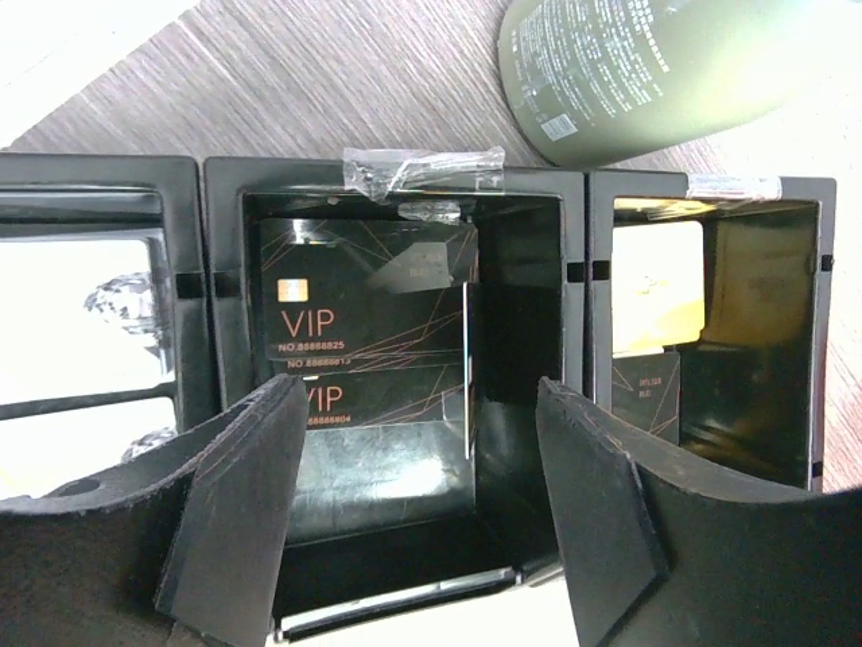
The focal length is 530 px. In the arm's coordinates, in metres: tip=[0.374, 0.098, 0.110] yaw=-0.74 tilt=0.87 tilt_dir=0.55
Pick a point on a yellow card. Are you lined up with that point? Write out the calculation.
Yellow card: at (656, 262)
Going straight down, the gripper lands at: (366, 362)
Gap right in the image ≈ 0.139 m
Gap up in the image ≈ 0.045 m
Image right, in the arm's axes = (cos(yaw), sin(yaw)) = (cos(-0.74), sin(-0.74)) = (0.738, -0.674)
Image up, in the arm's axes = (-sin(yaw), cos(yaw)) = (0.674, 0.738)
Move = gap right × image right + gap up × image up = 0.139 × (0.738, -0.674) + 0.045 × (0.674, 0.738) = (0.133, -0.060) m
Target = tip + move = (0.374, 0.098) + (0.133, -0.060) = (0.507, 0.038) m
Distance to move = √(0.133² + (-0.060)²) = 0.146 m
Lined up (within 0.02 m)? 0.146 ≥ 0.02, so no
